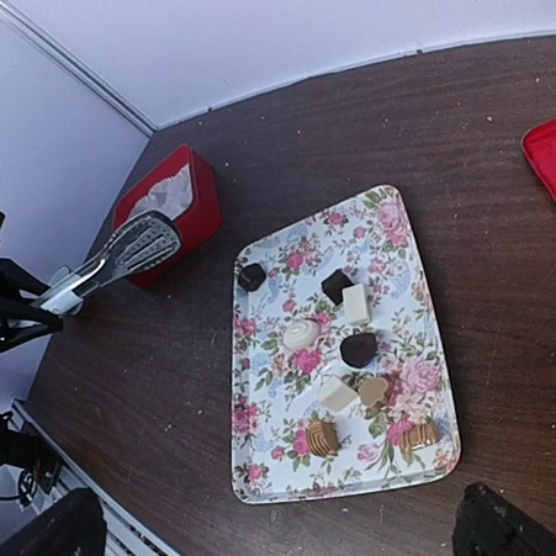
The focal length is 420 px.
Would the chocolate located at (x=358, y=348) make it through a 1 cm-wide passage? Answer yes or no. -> No
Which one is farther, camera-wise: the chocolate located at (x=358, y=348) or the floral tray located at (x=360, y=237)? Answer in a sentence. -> Ranking the chocolate located at (x=358, y=348) and the floral tray located at (x=360, y=237) by depth, the farther comes out as the floral tray.
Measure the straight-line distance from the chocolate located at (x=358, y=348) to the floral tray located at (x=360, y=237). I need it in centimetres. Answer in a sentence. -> The real-world distance between the chocolate located at (x=358, y=348) and the floral tray located at (x=360, y=237) is approximately 13.1 cm.
